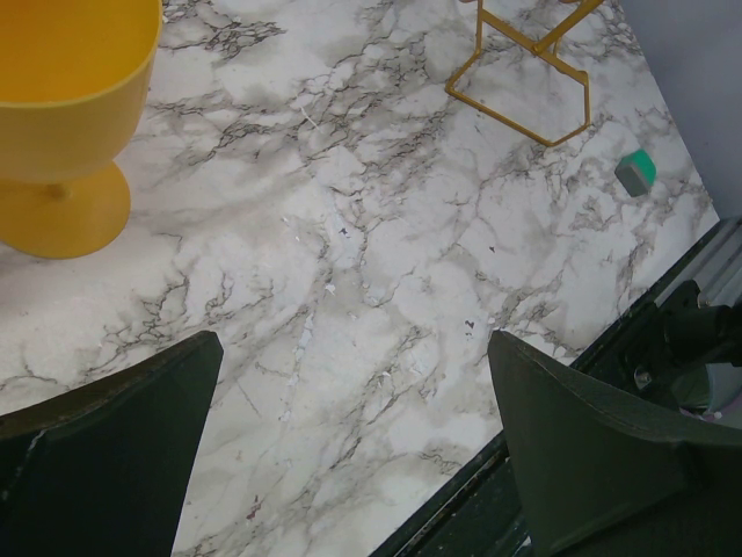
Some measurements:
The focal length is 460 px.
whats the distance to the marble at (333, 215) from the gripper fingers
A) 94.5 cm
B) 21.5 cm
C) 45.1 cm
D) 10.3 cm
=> B
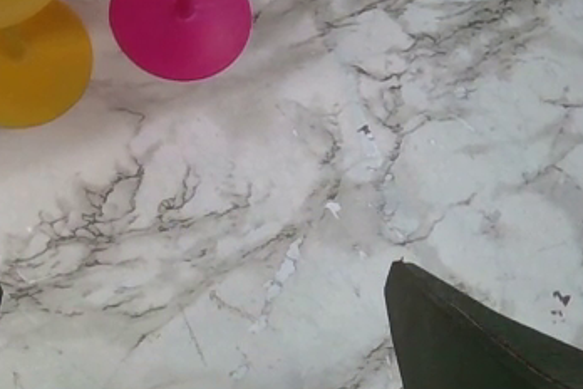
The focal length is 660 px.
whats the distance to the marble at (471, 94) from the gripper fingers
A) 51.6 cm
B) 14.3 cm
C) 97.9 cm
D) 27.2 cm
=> D
